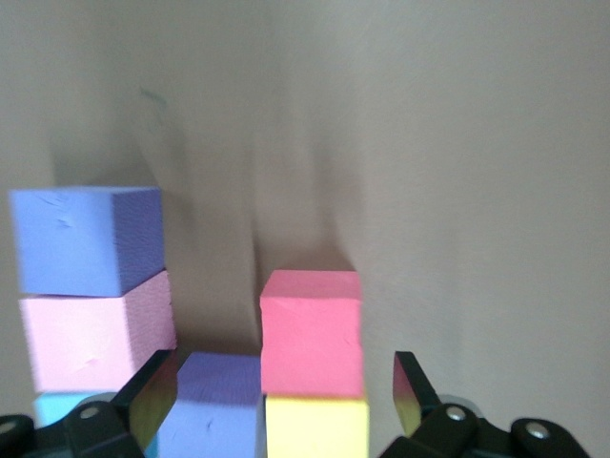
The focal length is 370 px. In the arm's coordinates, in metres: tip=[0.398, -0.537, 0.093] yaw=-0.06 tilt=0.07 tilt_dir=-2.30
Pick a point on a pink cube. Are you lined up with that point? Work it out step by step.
Pink cube: at (312, 350)
Where the gripper would land: (292, 335)
Offset right in the picture: about 0.011 m
Offset up in the picture: about -0.009 m
Picture right, in the arm's axes = (cos(yaw), sin(yaw)) = (cos(-0.06), sin(-0.06)) = (0.998, -0.060)
Picture up, in the arm's axes = (-sin(yaw), cos(yaw)) = (0.060, 0.998)
Move = offset right * picture right + offset up * picture up = 0.011 * (0.998, -0.060) + (-0.009) * (0.060, 0.998) = (0.010, -0.010) m
Goal = tip + move = (0.398, -0.537) + (0.010, -0.010) = (0.408, -0.547) m
Length of the move = sqrt(0.010^2 + (-0.010)^2) = 0.014 m
Lined up (within 0.02 m)? 0.014 < 0.02, so yes
